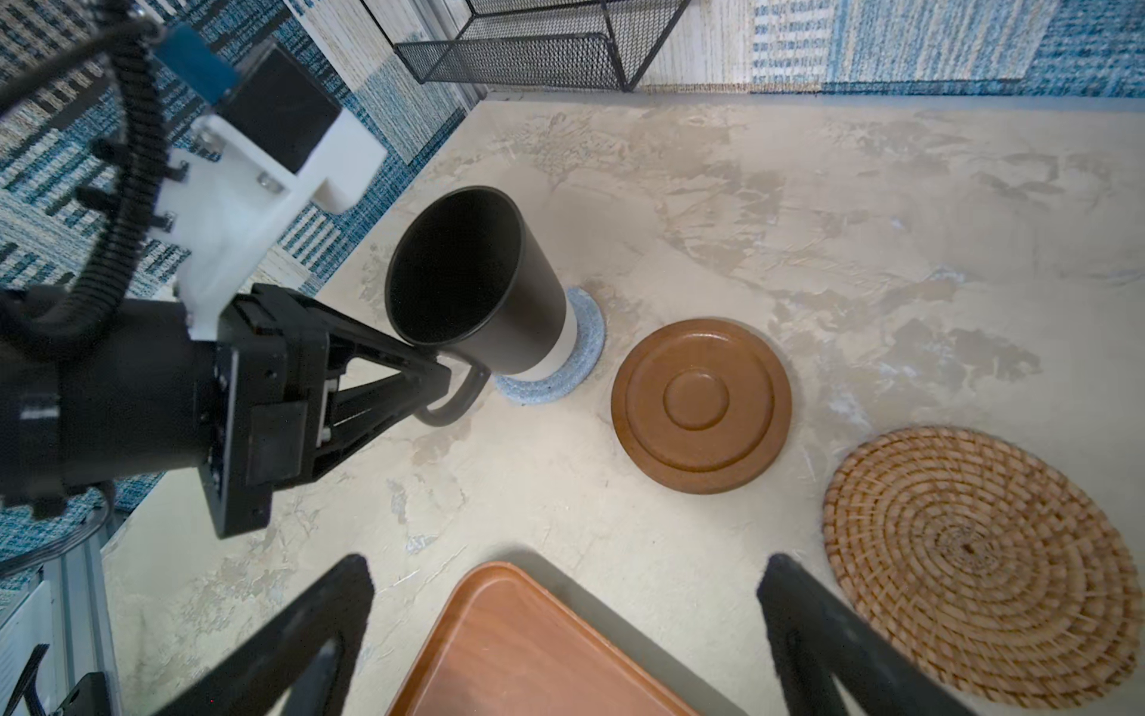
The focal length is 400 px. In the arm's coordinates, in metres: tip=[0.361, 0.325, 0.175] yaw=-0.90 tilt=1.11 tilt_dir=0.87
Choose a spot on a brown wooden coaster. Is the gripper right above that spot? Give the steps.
Brown wooden coaster: at (699, 406)
Going straight down, the gripper lands at: (671, 619)
Error right in the image ≈ 0.037 m
Error up in the image ≈ 0.107 m
Image right, in the arm's axes = (cos(yaw), sin(yaw)) = (cos(-0.90), sin(-0.90)) = (0.622, -0.783)
Image up, in the arm's axes = (-sin(yaw), cos(yaw)) = (0.783, 0.622)
Move = error right × image right + error up × image up = 0.037 × (0.622, -0.783) + 0.107 × (0.783, 0.622) = (0.107, 0.038) m
Target = tip + move = (0.361, 0.325) + (0.107, 0.038) = (0.468, 0.363) m
Distance to move = √(0.107² + 0.038²) = 0.114 m
Lined up (within 0.02 m)? 0.114 ≥ 0.02, so no
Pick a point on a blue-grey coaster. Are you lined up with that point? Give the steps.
Blue-grey coaster: at (589, 335)
Going straight down, the gripper lands at: (671, 619)
Error right in the image ≈ -0.033 m
Error up in the image ≈ 0.178 m
Image right, in the arm's axes = (cos(yaw), sin(yaw)) = (cos(-0.90), sin(-0.90)) = (0.622, -0.783)
Image up, in the arm's axes = (-sin(yaw), cos(yaw)) = (0.783, 0.622)
Move = error right × image right + error up × image up = -0.033 × (0.622, -0.783) + 0.178 × (0.783, 0.622) = (0.119, 0.137) m
Target = tip + move = (0.361, 0.325) + (0.119, 0.137) = (0.480, 0.462) m
Distance to move = √(0.119² + 0.137²) = 0.181 m
Lined up (within 0.02 m)? 0.181 ≥ 0.02, so no
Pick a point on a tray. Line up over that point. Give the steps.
Tray: at (526, 651)
Going straight down, the gripper lands at: (671, 619)
Error right in the image ≈ -0.083 m
Error up in the image ≈ -0.012 m
Image right, in the arm's axes = (cos(yaw), sin(yaw)) = (cos(-0.90), sin(-0.90)) = (0.622, -0.783)
Image up, in the arm's axes = (-sin(yaw), cos(yaw)) = (0.783, 0.622)
Move = error right × image right + error up × image up = -0.083 × (0.622, -0.783) + (-0.012) × (0.783, 0.622) = (-0.061, 0.058) m
Target = tip + move = (0.361, 0.325) + (-0.061, 0.058) = (0.300, 0.383) m
Distance to move = √((-0.061)² + 0.058²) = 0.084 m
Lined up before moving (within 0.02 m)? 0.084 ≥ 0.02, so no
